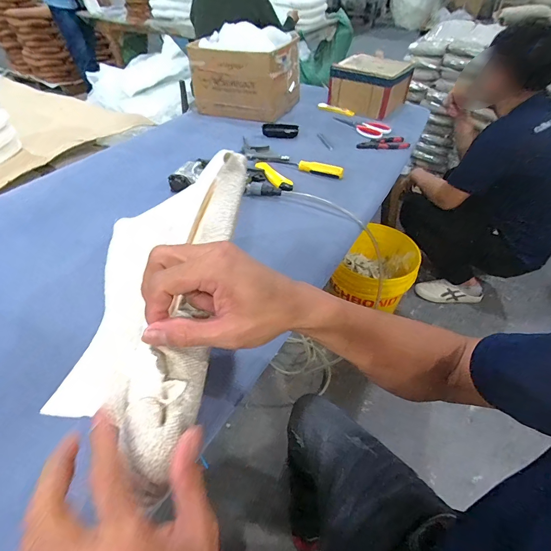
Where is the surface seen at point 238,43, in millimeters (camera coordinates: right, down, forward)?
(-119, -752, 1077)

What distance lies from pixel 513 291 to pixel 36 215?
1.799 m

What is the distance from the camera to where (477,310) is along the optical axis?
1.478 m

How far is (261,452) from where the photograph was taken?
3.530 ft

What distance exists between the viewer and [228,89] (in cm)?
105.5

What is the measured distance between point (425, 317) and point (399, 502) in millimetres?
1082

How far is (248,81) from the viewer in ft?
3.335

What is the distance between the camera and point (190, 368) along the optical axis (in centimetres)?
25.0

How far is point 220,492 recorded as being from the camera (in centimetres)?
100.3

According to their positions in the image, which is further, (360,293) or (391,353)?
(360,293)

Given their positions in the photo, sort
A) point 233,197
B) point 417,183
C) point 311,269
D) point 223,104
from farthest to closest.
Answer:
point 417,183
point 223,104
point 311,269
point 233,197

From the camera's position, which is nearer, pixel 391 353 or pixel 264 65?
pixel 391 353

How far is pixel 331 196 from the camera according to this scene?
822 millimetres

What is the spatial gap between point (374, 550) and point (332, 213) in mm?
586

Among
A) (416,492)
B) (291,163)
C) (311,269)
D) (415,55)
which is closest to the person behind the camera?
(416,492)

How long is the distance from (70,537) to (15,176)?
4.414ft

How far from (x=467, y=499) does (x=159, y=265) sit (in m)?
1.192

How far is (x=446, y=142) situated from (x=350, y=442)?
163.4cm

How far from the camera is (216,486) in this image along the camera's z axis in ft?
3.330

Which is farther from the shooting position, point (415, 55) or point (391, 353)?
point (415, 55)

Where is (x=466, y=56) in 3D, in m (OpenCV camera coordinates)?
(0.808, -0.927, 1.410)

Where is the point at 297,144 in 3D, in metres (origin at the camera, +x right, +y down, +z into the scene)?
(0.068, -0.404, 1.027)

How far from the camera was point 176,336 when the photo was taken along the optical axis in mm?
230
